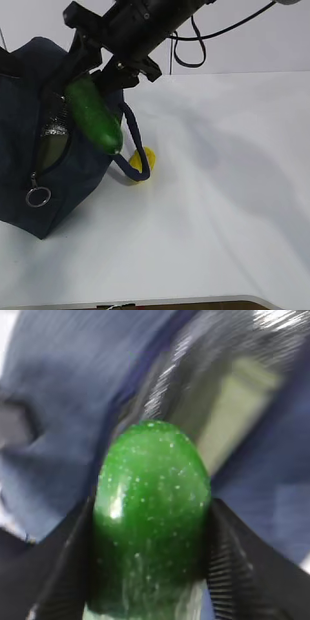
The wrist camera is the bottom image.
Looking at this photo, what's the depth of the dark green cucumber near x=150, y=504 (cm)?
Around 9.5 cm.
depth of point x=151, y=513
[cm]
9.5 cm from the camera.
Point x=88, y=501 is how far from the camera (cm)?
About 11.2 cm from the camera.
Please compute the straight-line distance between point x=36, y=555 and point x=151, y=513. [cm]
Close to 3.3 cm.
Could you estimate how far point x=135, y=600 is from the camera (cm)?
Somewhere near 10.0 cm.
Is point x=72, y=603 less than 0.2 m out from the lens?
Yep
